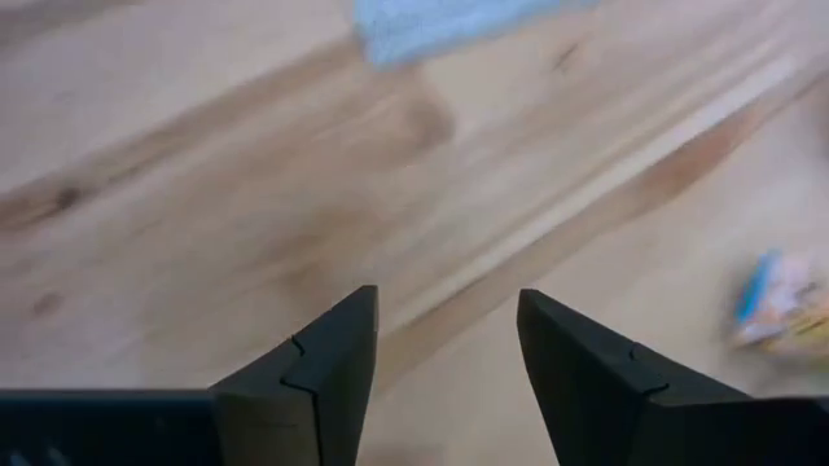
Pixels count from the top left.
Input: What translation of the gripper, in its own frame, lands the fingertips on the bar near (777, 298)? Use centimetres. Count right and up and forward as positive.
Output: (14.1, -2.8, 5.9)
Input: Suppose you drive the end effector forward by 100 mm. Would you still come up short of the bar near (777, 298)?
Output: no
